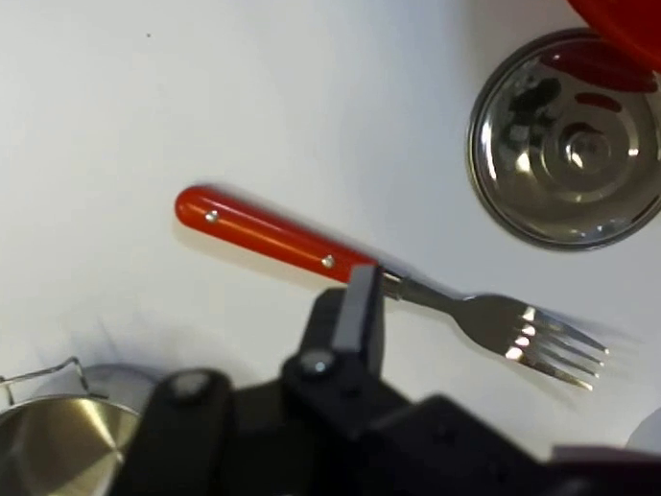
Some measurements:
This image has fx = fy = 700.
> In terms of depth, which comes first from the camera: the spot at pixel (611, 362) or the spot at pixel (537, 488)?
spot at pixel (537, 488)
> what is distance between the spot at pixel (71, 29) and the spot at pixel (143, 213)
In inches, please. Digits only.
3.1
> At which pixel can you see the fork, and how far away, in inches? If it isn't there, say "NOT_FOUND".
(276, 236), 11.9 inches
